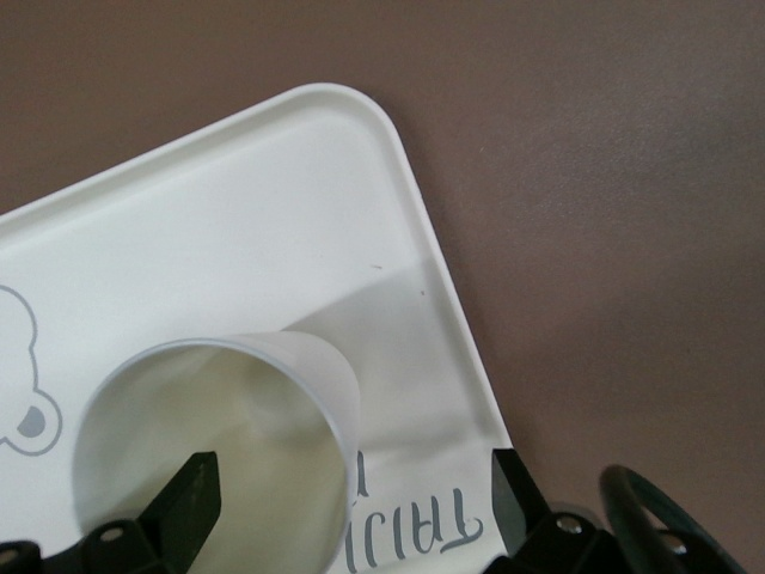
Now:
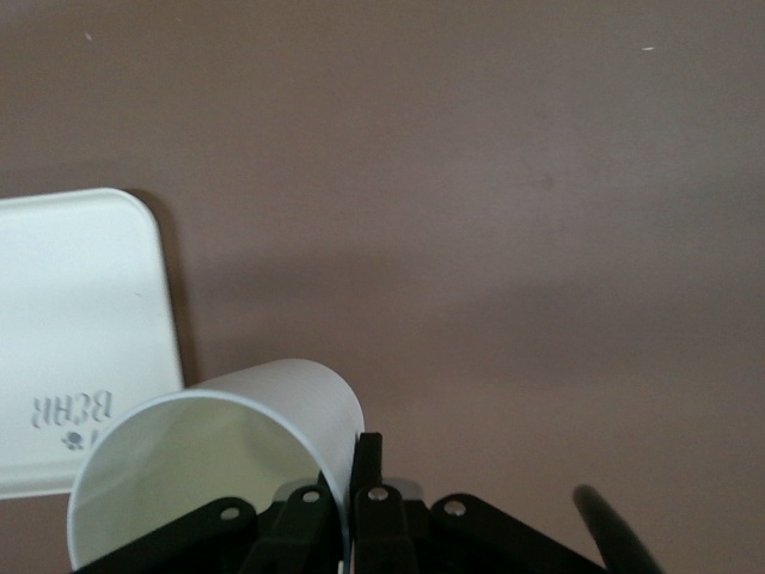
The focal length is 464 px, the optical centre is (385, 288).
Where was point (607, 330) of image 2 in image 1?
out of view
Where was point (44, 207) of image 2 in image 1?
[201, 161]
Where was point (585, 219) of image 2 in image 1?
out of view
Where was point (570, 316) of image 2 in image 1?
out of view
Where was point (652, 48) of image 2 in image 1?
out of view
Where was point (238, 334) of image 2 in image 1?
[565, 295]
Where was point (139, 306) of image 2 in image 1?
[385, 288]
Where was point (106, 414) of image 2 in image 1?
[361, 490]
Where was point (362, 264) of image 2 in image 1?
out of view
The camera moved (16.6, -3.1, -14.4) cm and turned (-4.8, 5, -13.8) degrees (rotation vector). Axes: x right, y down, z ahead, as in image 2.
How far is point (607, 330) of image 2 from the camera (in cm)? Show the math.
Match in image 1: out of view, so can't triangulate
Depth by eye: about 33.4 cm
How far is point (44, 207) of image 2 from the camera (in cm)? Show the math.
Match in image 1: (201, 161)
Lens distortion: small
With the camera's turn undone = (201, 161) rotated by (4.8, -5, 13.8) degrees = (190, 64)
Parallax in x = 190 - 44 = 146 px
Pixels from centre = 190 - 385 = -195 px
Depth = (focal length * move right - pixels from centre * move ahead) / parallax = (464 * 16.6 - (-195) * (-14.4)) / 146 = (7702.4 - 2808) / 146 = 4894.4 / 146 = 33.5 cm
